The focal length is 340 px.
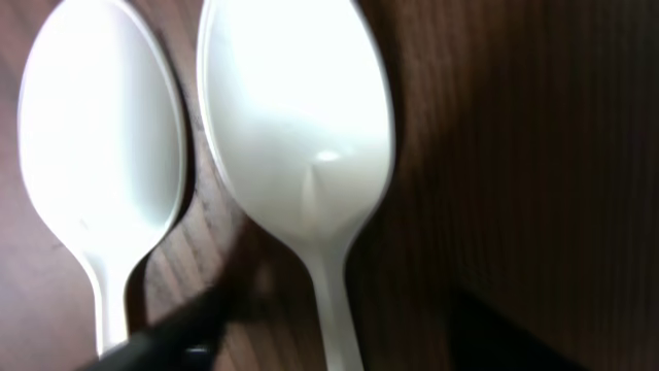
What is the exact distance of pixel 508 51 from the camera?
74mm

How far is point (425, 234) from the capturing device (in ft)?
0.293

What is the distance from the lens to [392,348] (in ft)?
0.337

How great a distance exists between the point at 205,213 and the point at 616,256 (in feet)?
0.374

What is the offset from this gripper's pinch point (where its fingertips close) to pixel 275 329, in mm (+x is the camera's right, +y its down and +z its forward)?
(-16, 9, 5)

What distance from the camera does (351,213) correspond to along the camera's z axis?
85mm

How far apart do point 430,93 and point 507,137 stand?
0.073 feet

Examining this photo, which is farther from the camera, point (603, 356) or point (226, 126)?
point (603, 356)

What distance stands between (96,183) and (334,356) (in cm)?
8.2

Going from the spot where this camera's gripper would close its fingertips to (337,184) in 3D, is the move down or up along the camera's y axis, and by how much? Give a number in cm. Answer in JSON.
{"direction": "up", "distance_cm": 3.4}

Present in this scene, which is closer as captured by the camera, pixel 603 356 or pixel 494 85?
pixel 494 85

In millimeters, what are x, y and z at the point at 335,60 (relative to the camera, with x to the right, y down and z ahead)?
(1, -27, 72)

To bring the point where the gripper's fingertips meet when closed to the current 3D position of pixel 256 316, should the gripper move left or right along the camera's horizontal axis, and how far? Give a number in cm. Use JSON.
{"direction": "left", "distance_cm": 2.1}

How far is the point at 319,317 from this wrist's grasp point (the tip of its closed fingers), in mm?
7

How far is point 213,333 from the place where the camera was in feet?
0.284

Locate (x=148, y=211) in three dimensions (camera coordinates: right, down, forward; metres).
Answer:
(-0.046, 0.006, 0.084)

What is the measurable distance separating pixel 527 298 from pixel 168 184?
4.11 inches

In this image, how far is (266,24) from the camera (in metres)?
0.070

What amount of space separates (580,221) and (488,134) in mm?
37

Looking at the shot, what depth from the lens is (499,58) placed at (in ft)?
0.246

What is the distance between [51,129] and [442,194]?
0.094 metres

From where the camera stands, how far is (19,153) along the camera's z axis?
80mm

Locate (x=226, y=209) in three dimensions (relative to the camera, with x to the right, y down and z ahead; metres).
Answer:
(-0.027, 0.006, 0.086)

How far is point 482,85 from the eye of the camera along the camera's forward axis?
3.02 inches

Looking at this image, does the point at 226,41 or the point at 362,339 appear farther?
the point at 362,339
